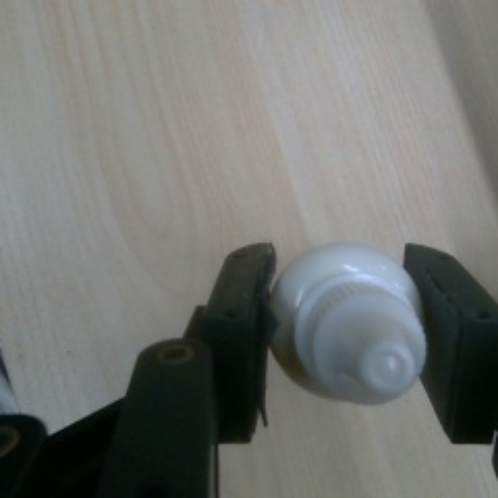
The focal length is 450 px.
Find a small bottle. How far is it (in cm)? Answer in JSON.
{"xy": [347, 345], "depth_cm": 7.3}
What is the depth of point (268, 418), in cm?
15.2
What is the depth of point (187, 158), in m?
0.155
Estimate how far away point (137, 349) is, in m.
0.151
